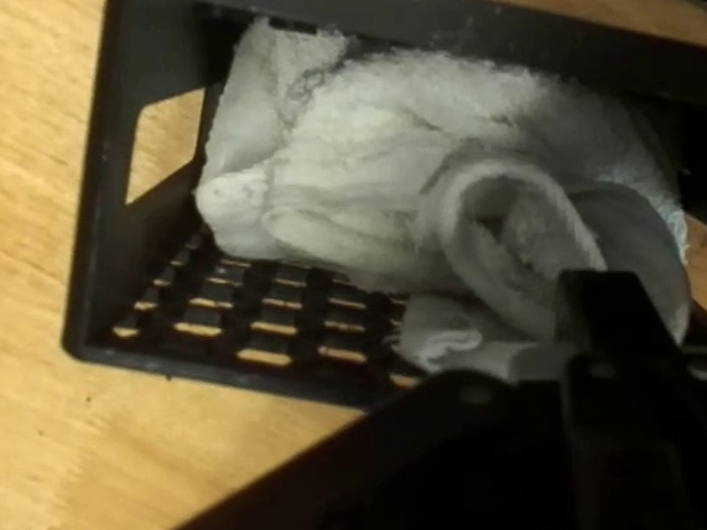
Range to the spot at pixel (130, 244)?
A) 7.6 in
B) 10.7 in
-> A
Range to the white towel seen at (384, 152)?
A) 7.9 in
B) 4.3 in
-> A
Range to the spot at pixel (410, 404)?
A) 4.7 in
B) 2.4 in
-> A
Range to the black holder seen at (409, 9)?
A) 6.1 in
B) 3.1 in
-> A
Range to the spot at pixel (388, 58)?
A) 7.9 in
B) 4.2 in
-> A
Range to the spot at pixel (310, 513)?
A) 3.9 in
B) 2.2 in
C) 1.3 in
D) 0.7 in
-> A
